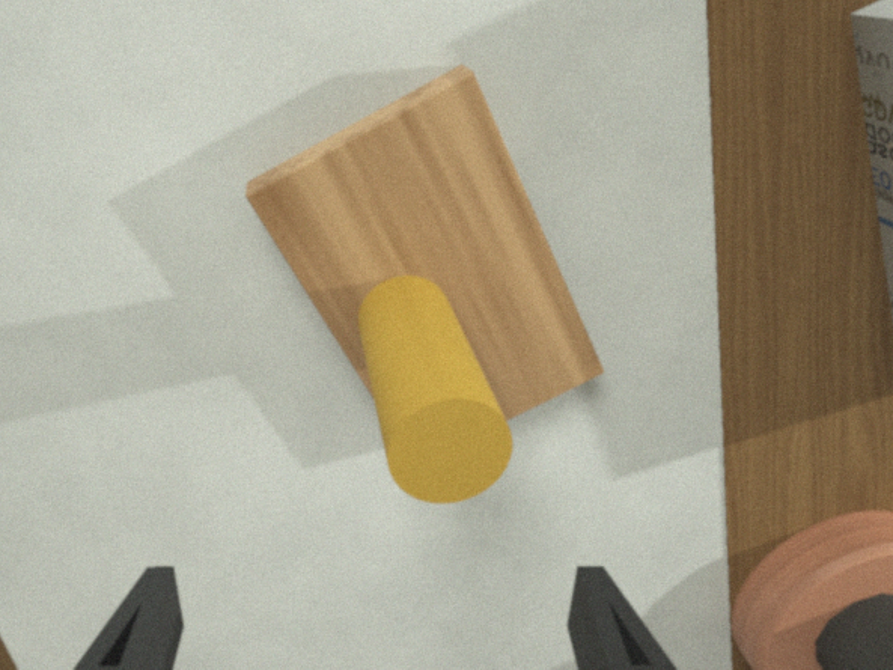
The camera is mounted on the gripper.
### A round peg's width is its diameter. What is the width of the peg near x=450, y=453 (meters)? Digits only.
0.027

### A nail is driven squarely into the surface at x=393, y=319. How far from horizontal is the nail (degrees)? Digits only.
0

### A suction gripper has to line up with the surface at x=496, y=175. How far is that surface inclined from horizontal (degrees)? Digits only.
0

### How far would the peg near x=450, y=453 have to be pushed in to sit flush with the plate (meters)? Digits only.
0.065

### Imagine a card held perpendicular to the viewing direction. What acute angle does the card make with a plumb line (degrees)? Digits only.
60

